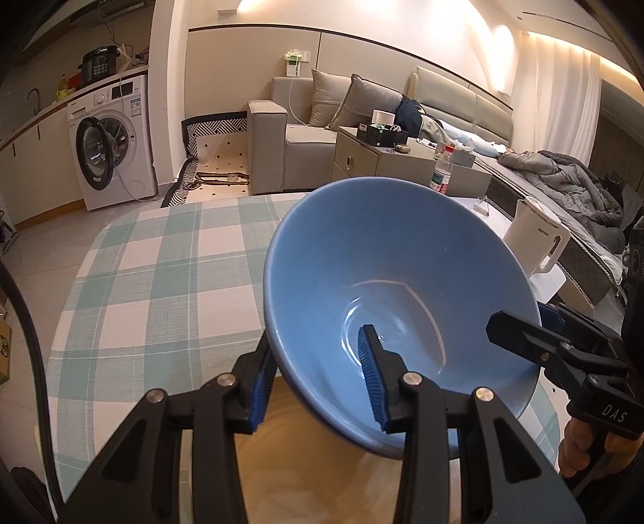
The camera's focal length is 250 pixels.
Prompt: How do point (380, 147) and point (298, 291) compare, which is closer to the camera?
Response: Point (298, 291) is closer to the camera.

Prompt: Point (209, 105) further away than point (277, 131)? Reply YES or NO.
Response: YES

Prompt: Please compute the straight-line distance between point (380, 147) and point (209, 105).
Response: Roughly 150.3 cm in a straight line.

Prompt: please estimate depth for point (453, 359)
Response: Close to 15.1 cm.

